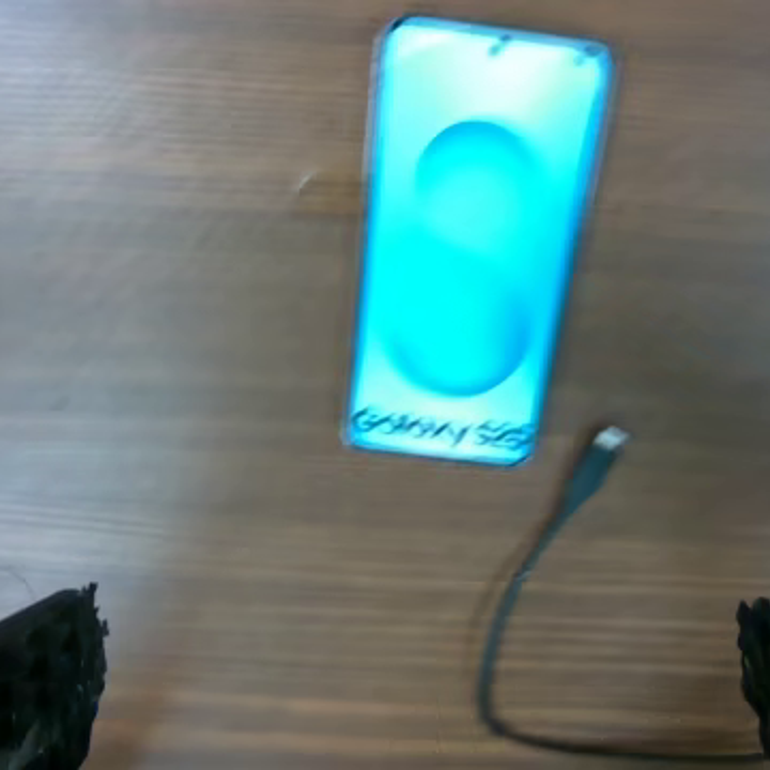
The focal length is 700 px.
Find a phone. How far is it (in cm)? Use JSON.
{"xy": [490, 95], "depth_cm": 21.3}
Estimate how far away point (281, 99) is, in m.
0.220
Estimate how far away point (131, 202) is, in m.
0.231
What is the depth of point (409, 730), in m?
0.326
